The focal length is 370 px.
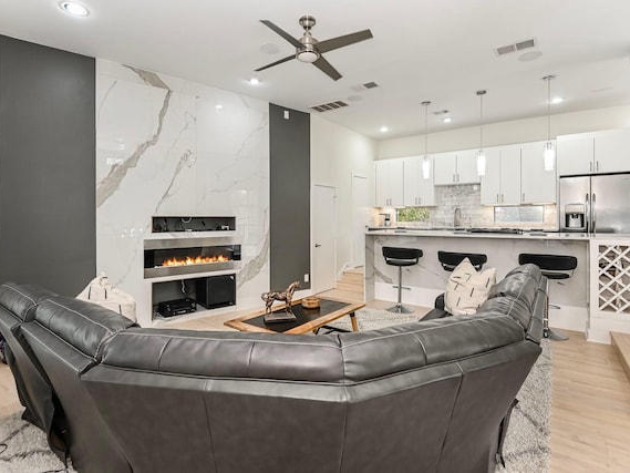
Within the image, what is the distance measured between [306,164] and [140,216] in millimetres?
2961

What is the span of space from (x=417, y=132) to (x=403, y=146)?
53cm

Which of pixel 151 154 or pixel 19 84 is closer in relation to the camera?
pixel 19 84

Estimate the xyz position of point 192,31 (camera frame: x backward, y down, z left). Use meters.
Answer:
(-3.59, -2.01, 1.20)

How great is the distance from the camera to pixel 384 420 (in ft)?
3.61

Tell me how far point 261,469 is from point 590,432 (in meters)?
2.24

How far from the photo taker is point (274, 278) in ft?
19.5

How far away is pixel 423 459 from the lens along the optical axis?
126 cm

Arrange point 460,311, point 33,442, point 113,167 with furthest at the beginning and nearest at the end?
point 113,167
point 460,311
point 33,442

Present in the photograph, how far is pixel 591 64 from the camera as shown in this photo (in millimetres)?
4392

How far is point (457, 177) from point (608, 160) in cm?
226

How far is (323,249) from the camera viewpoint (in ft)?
22.5

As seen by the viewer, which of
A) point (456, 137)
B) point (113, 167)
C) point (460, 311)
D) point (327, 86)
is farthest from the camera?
point (456, 137)

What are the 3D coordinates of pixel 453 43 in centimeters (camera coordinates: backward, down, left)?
(-385, -201, -144)

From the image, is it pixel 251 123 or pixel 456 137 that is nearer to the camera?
pixel 251 123

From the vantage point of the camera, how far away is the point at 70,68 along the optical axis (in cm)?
396

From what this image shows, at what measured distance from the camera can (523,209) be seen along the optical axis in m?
6.81

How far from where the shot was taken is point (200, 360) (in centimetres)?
114

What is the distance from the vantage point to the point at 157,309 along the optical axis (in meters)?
4.74

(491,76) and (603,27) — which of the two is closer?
(603,27)

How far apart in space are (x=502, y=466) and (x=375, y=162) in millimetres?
6914

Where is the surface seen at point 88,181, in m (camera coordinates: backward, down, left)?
(-4.07, -0.62, 2.53)

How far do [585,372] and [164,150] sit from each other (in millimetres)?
5022
